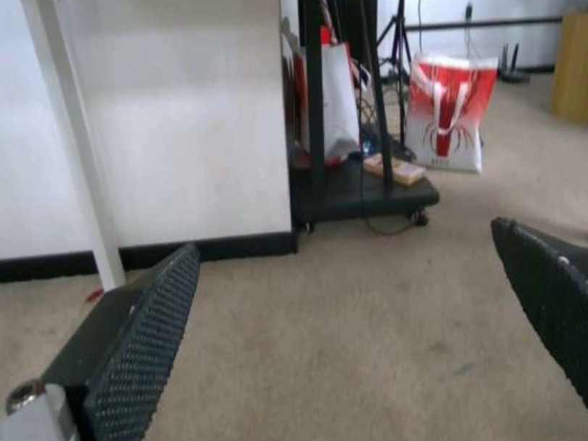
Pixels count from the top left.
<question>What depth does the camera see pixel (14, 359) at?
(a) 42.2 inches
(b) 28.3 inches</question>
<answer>b</answer>
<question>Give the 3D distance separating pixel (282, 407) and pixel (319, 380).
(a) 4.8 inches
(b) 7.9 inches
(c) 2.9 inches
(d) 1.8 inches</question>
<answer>c</answer>
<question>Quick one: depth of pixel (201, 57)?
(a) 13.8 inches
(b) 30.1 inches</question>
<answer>b</answer>
